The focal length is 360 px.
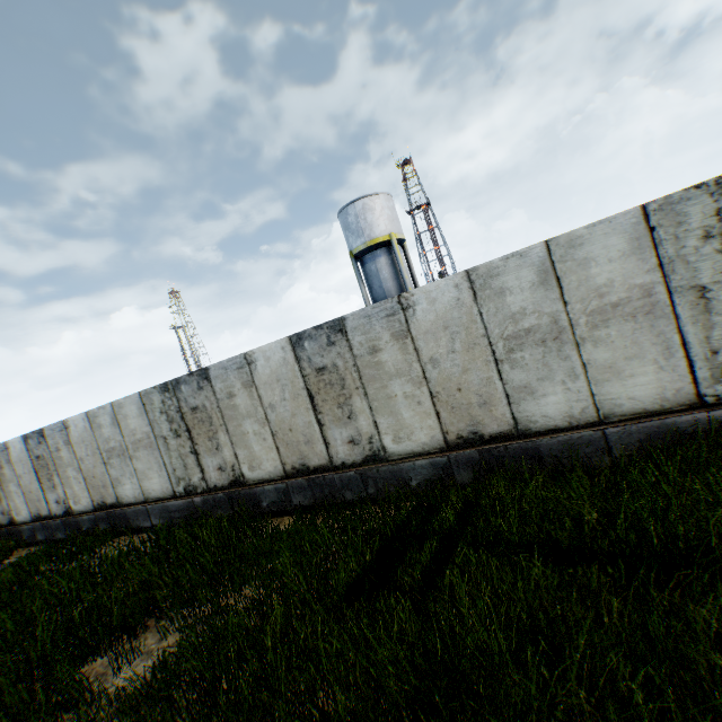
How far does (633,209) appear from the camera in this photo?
4996 millimetres

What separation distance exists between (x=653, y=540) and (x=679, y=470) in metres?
1.36

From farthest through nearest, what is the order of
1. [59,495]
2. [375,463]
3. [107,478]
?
[59,495]
[107,478]
[375,463]

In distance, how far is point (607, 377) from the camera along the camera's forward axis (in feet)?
17.8

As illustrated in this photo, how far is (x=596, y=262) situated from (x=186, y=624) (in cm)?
782

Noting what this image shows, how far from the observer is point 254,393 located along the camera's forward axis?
314 inches

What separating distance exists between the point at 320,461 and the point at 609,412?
526cm

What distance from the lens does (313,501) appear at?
25.6 ft

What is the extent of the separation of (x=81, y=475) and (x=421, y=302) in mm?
11521

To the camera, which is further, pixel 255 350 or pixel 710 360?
pixel 255 350

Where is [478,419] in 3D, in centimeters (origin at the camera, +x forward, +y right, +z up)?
(624, 204, -100)

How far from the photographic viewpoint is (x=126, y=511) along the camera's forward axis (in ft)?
33.9

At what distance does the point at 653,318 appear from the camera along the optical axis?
5102mm

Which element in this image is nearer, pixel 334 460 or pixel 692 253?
pixel 692 253

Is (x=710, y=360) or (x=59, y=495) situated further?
(x=59, y=495)

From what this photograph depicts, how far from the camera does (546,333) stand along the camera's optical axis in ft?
18.5

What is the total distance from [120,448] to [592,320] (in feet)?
38.1

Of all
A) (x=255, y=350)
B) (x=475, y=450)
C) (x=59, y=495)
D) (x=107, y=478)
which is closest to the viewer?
(x=475, y=450)

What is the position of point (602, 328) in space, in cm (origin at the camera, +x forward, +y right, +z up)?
(535, 359, 48)

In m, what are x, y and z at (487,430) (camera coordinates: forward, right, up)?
(6.21, 2.18, -1.19)

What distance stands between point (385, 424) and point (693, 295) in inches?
196

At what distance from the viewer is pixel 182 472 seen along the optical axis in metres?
9.27

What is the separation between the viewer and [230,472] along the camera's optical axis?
8.62 meters
